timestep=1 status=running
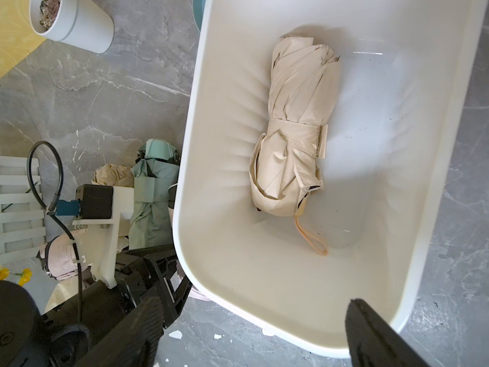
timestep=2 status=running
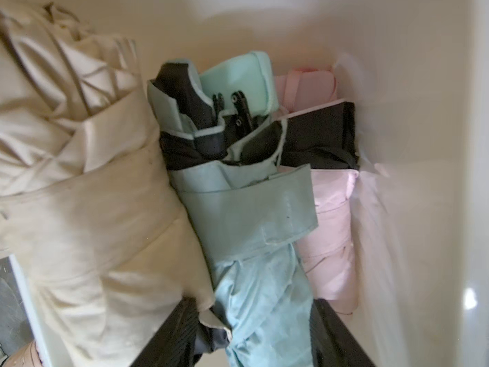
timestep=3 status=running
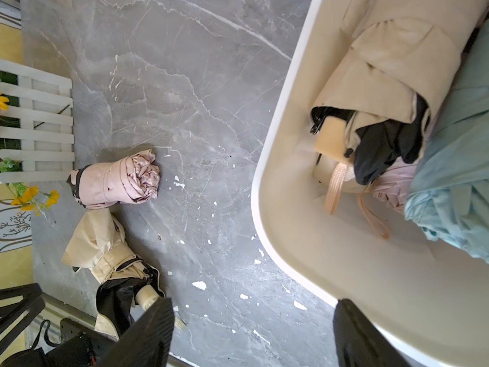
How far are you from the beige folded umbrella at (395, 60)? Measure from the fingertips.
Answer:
5.8 inches.
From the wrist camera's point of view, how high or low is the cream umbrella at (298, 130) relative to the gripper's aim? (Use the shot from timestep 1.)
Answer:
Up: 0.9 inches.
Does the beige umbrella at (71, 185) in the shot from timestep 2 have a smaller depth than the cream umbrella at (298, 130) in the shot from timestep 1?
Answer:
Yes.
